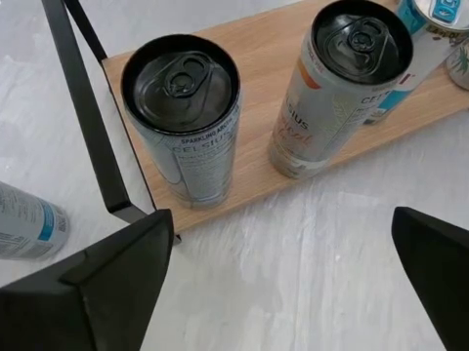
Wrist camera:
- lateral correction for the can at (1, 223): Left
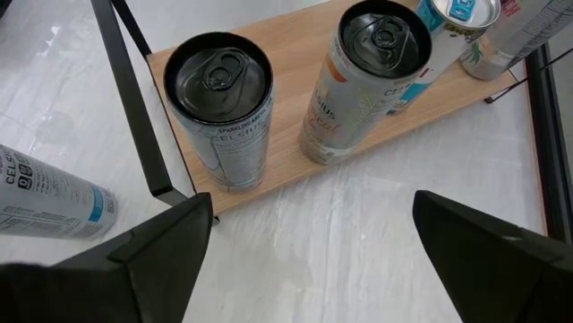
- lateral correction for the can at (55, 205): Left
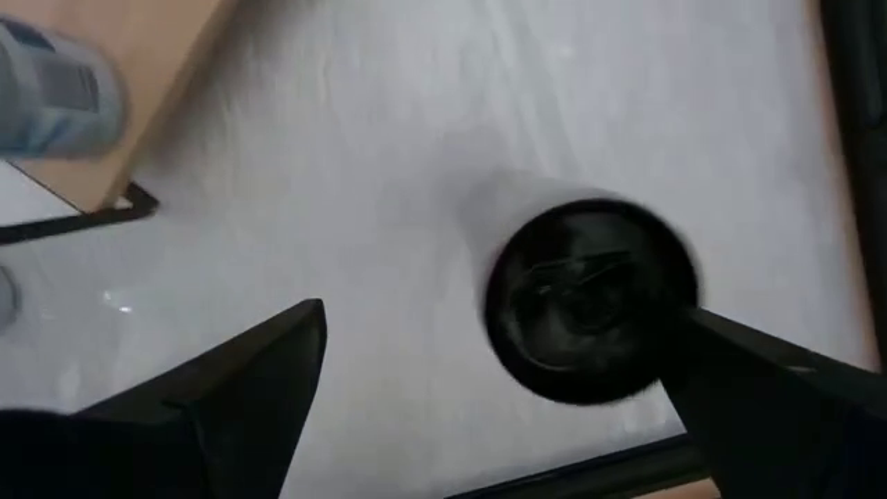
- lateral correction for the white can at (63, 110): Left
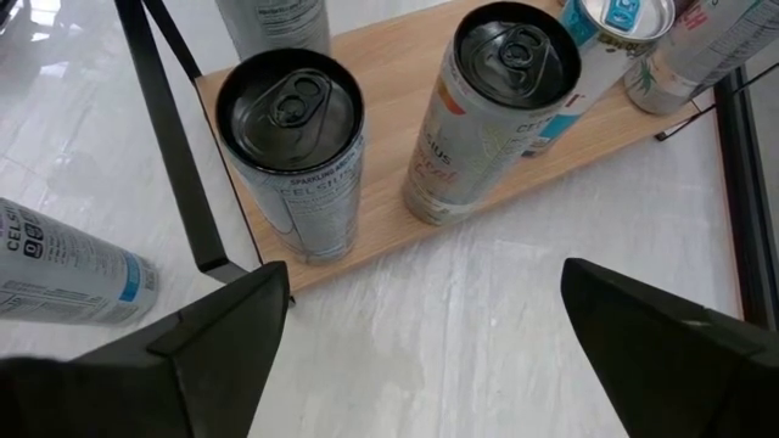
- lateral correction for the can at (74, 280): Left
